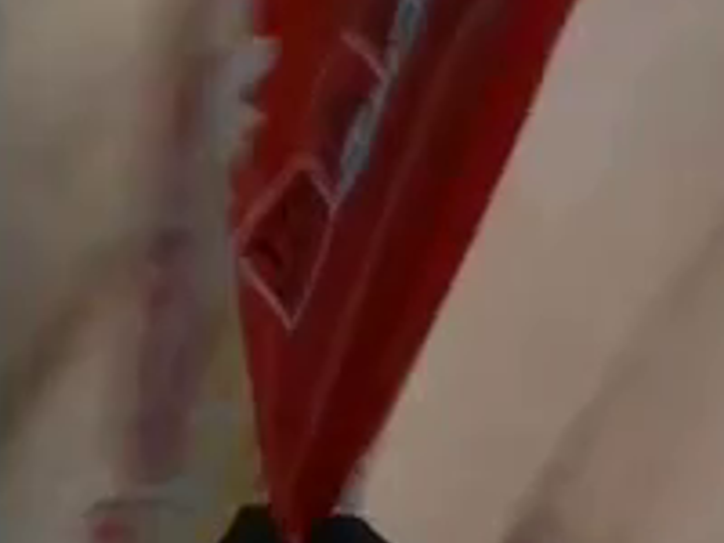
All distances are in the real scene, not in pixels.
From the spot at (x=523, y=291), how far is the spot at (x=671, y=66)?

about 3.1 inches

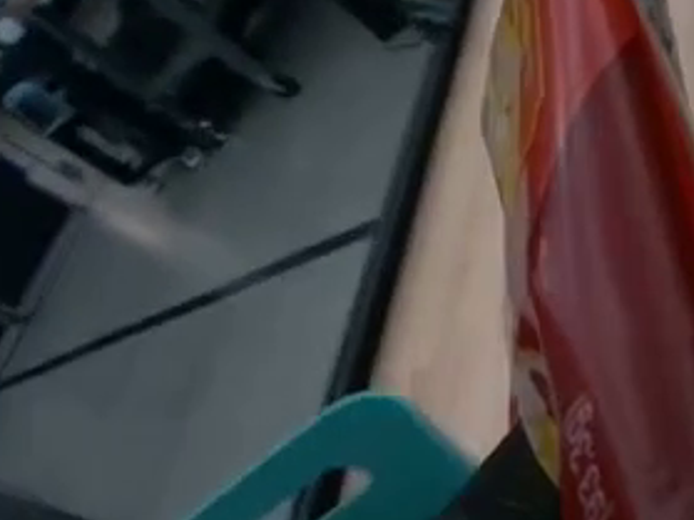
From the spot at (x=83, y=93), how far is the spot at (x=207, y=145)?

about 22.7 inches

